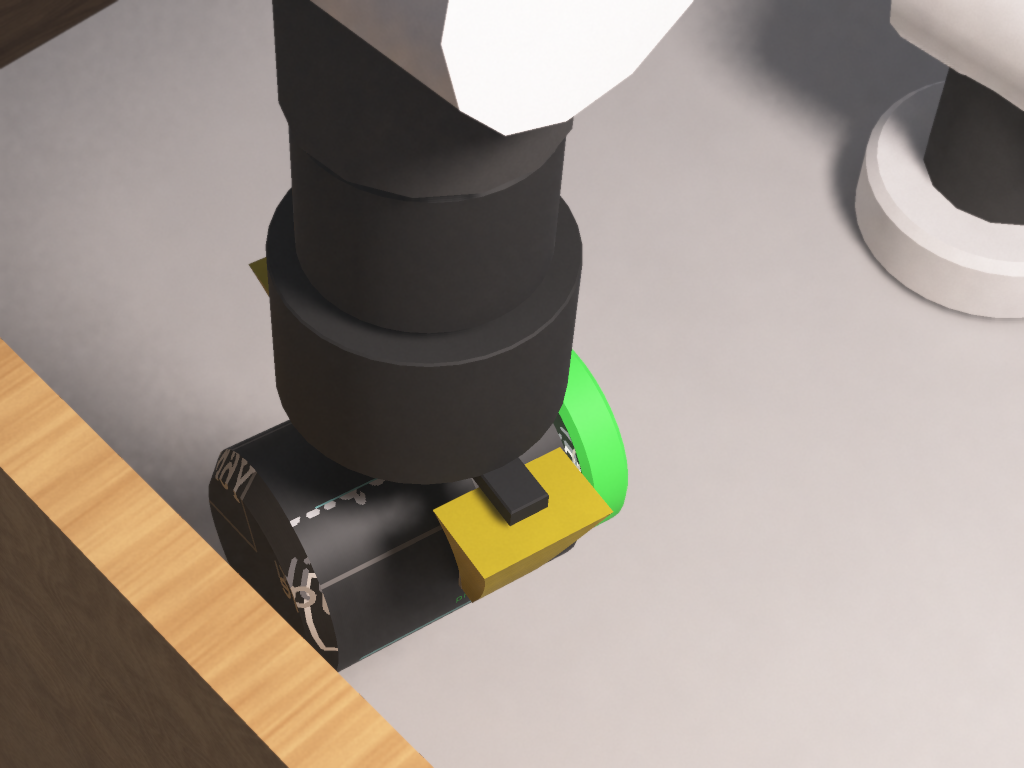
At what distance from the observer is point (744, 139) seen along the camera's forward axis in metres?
0.798

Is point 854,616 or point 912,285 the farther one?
point 912,285

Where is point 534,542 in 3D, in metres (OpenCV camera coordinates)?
(0.006, 0.039, 0.442)

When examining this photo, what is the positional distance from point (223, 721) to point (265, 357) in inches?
14.64

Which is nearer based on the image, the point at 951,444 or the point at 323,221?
the point at 323,221

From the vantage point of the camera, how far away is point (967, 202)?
72.3 cm

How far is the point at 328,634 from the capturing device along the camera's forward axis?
47.0 centimetres

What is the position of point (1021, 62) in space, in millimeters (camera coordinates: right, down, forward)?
(184, -116, 643)

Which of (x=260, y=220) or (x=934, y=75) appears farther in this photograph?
(x=934, y=75)

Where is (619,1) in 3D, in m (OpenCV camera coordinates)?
(0.020, -0.073, 0.339)

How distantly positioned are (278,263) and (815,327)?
360 millimetres

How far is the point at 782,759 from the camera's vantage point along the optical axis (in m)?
0.623

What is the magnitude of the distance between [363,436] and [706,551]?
0.269 metres

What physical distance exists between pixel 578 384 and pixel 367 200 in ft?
0.445

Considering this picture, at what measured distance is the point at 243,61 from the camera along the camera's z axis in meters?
0.823

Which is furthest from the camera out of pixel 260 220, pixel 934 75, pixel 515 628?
pixel 934 75

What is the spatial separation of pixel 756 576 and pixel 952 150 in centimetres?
19.2

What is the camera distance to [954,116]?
0.702 meters

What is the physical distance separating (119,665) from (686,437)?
333 millimetres

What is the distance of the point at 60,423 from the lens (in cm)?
38.8

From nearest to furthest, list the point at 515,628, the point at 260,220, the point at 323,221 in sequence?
1. the point at 323,221
2. the point at 515,628
3. the point at 260,220

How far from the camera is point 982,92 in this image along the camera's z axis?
26.80 inches

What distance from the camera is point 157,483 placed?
27.05 inches
